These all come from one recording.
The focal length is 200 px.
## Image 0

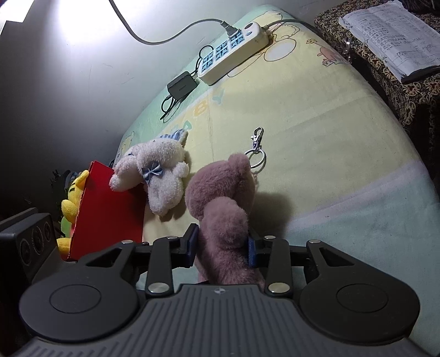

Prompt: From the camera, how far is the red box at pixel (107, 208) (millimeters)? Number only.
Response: 327

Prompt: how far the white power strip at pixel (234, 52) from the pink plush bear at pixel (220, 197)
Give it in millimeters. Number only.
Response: 319

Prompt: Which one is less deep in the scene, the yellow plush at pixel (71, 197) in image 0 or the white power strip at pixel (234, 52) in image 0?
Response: yellow plush

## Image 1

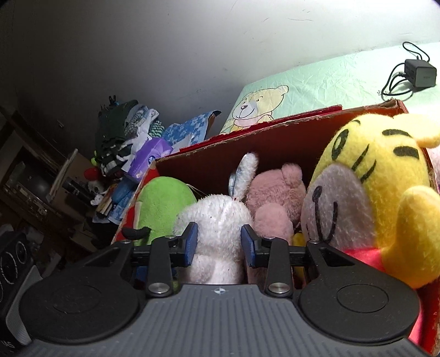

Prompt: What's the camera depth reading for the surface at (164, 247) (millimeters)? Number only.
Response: 86

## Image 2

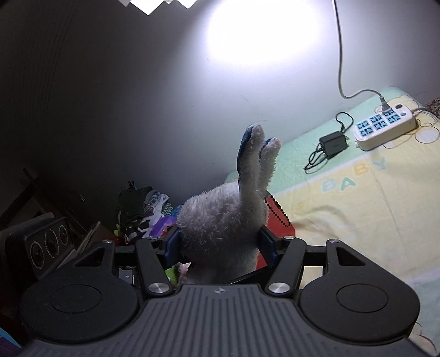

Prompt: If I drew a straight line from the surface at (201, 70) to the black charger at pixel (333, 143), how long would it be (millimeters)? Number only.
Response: 508

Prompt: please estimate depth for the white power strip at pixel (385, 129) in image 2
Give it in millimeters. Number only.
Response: 344

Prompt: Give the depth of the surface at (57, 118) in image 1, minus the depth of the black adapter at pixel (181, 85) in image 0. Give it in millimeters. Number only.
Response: 741

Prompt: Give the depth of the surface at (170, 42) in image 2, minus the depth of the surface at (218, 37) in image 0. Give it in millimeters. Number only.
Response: 92

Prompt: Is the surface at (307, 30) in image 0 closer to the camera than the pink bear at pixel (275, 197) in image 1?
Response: No

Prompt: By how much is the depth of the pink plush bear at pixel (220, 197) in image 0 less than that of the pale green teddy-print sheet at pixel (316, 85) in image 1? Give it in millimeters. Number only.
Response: 245

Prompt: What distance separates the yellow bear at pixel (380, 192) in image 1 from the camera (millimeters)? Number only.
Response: 70

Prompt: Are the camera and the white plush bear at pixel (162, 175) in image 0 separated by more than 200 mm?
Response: Yes

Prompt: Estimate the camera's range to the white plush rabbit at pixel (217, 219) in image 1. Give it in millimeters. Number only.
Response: 142

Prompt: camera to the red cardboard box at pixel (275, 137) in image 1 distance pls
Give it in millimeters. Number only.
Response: 178

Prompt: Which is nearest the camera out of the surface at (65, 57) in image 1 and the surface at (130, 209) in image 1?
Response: surface at (130, 209) in image 1

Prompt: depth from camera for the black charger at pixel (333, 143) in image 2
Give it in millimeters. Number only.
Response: 461

